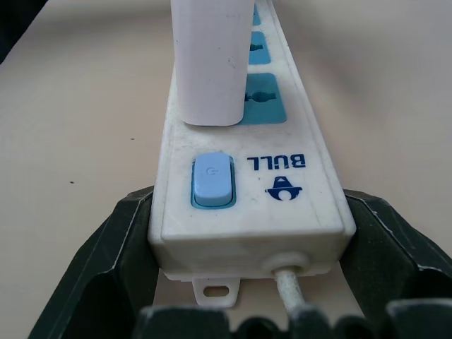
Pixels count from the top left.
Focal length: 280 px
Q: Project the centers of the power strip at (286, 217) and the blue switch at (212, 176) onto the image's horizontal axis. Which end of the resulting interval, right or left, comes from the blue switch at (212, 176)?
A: Left.
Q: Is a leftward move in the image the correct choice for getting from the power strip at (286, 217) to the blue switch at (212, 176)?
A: Yes.
